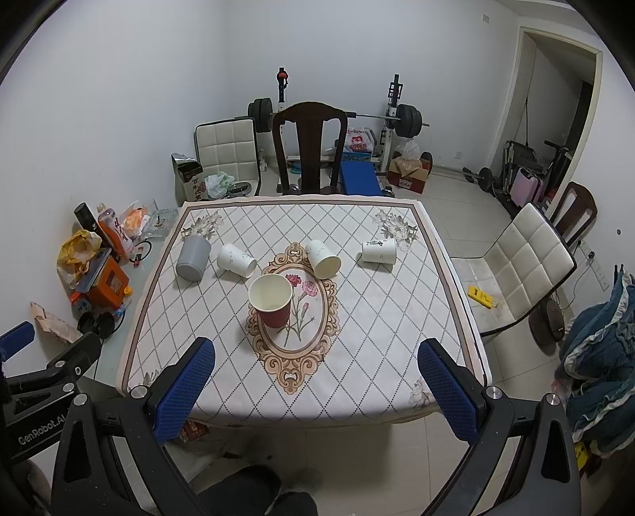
Prompt: depth from camera for the red paper cup
Give it in mm.
Response: 472

Prompt: Locate a white padded chair and estimate the distance from the camera (mm).
Response: (515, 261), 862 mm

Prompt: So how far away from us is point (314, 263) in this picture, in mm?
Response: 591

Prompt: camera to the grey cup seen at (193, 258) distance pls
Give it in mm.
Response: 576

Prompt: From this vantage point, how far off is point (492, 414), in mm?
Response: 56

